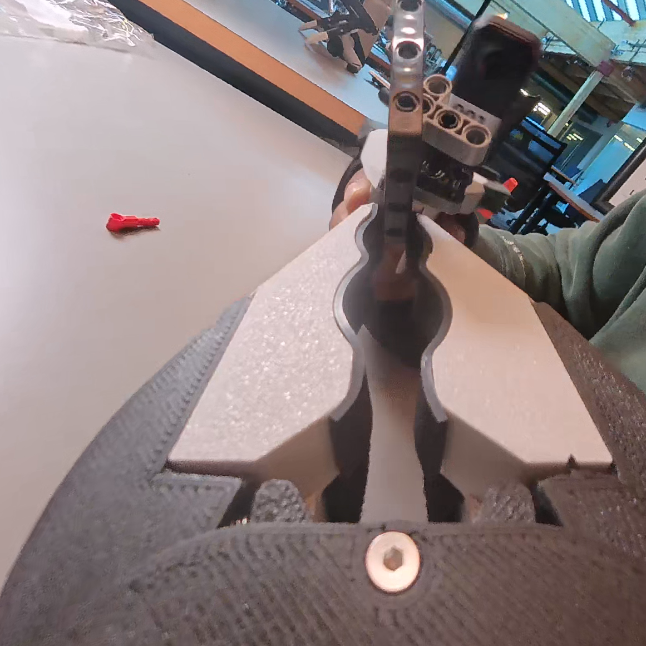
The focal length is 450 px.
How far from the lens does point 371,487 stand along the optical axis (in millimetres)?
233

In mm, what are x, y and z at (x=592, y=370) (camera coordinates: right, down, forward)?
(48, 8, 74)

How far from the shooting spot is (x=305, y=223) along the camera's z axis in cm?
41.3

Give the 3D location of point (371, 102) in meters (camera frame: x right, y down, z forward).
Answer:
(0.100, -0.436, 0.815)

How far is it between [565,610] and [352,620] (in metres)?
0.022

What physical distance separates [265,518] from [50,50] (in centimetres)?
50.8

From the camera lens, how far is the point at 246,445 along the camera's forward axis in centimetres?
7.3

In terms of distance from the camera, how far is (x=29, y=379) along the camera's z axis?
19.6 cm

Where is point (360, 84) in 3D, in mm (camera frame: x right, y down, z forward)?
(91, -547, 943)

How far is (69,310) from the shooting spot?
0.742ft

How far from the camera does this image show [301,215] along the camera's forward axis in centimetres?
42.4

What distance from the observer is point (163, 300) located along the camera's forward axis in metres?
0.258

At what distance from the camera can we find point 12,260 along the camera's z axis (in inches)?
9.11

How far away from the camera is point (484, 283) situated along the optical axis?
0.095m
